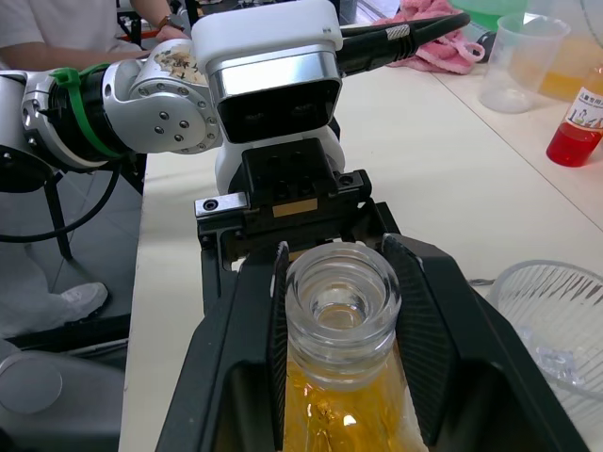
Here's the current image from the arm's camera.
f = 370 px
(1) In this photo, does pixel [227, 239] lie less than 7 centimeters from the point the shot was taken from? Write 1 for yes and 0 for no.
Solution: 0
(2) Which has the lower depth value, pixel [267, 225] or pixel [48, 53]?
Solution: Looks like pixel [267, 225].
(3) What's the camera's distance to pixel [166, 196]? A rough figure will do.
Solution: The depth is 36 centimeters.
(4) Work out which of pixel [160, 201] and pixel [274, 274] is closer to the camera.
Solution: Pixel [274, 274], I think.
